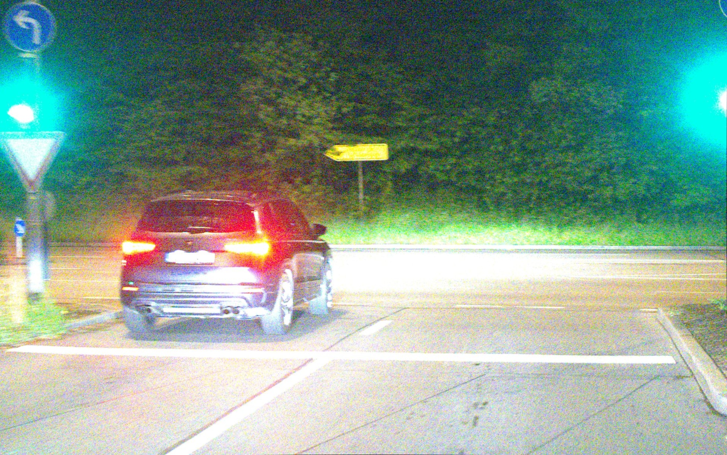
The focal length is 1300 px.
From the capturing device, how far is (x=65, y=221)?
42553 millimetres

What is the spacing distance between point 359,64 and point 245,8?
5045 mm

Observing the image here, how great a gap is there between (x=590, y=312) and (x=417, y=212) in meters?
24.7

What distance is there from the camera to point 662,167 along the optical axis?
129 ft

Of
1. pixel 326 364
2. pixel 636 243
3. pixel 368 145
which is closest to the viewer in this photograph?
pixel 326 364

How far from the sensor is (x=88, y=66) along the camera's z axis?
45.7 metres

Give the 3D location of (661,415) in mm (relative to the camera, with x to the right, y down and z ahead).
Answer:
(2141, 1365, 9256)

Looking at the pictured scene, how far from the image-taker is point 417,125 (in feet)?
136

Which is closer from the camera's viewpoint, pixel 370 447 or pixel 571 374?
pixel 370 447

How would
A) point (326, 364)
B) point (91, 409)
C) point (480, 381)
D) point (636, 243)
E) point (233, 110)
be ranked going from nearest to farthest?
1. point (91, 409)
2. point (480, 381)
3. point (326, 364)
4. point (636, 243)
5. point (233, 110)

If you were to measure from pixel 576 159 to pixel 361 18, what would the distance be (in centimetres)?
872

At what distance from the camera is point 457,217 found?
40929mm

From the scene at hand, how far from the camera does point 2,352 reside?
40.8 feet

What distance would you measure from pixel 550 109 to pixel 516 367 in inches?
1156

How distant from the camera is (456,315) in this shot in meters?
16.9

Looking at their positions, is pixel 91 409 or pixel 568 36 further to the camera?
pixel 568 36

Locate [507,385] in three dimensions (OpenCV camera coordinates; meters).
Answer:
(1.20, 1.32, 10.59)

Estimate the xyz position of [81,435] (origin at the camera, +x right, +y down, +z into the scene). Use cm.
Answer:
(-178, 134, 826)

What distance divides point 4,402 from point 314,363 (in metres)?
3.30

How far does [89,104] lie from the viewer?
45.4 meters

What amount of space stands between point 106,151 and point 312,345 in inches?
1290

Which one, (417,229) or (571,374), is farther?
(417,229)

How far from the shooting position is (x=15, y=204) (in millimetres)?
45502
